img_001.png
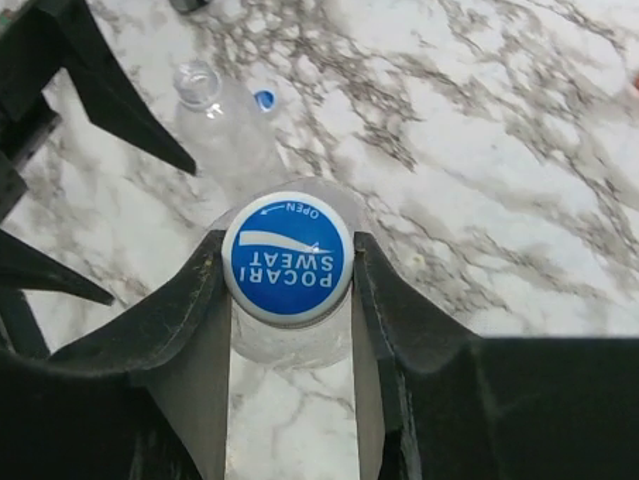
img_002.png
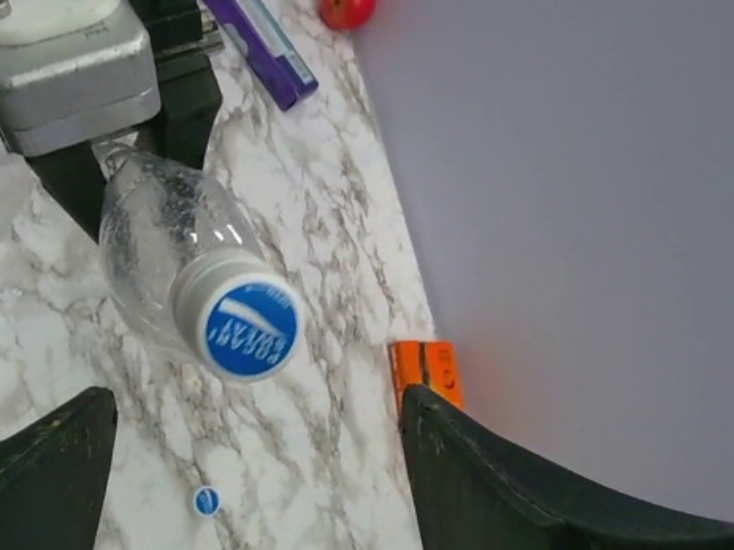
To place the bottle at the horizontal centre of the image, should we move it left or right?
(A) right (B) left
A
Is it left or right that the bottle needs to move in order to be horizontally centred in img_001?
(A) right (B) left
A
